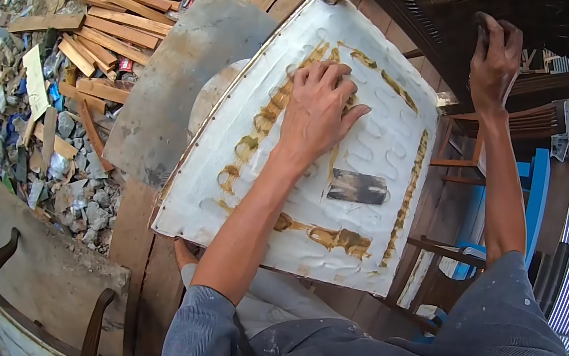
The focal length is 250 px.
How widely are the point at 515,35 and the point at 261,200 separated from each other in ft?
1.298

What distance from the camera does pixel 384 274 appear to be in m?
0.476

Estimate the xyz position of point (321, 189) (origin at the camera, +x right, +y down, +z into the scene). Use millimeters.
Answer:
(55, 17, 380)

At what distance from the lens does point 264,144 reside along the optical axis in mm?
339

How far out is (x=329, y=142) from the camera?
0.328 m

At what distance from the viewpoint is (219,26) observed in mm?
649

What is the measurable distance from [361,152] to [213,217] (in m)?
0.248

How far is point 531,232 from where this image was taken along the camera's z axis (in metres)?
1.461

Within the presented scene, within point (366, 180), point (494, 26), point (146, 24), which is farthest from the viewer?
point (146, 24)

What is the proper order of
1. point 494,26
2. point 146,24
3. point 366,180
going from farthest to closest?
point 146,24, point 366,180, point 494,26

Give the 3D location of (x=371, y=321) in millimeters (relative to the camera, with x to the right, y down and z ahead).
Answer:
(629, 1166, 1707)

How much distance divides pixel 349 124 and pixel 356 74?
105 millimetres

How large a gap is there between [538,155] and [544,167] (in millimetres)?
151

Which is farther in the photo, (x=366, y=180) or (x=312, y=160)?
(x=366, y=180)

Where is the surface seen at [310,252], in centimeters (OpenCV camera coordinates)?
(3.9, 11.9, 39.4)

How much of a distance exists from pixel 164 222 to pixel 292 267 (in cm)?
20.5

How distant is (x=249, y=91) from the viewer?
1.080ft

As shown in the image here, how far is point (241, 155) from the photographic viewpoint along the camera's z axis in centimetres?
33.0

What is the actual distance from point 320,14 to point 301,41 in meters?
0.071

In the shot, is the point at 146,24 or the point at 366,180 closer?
the point at 366,180

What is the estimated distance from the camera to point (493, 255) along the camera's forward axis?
0.897 ft

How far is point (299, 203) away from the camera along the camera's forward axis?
373 millimetres
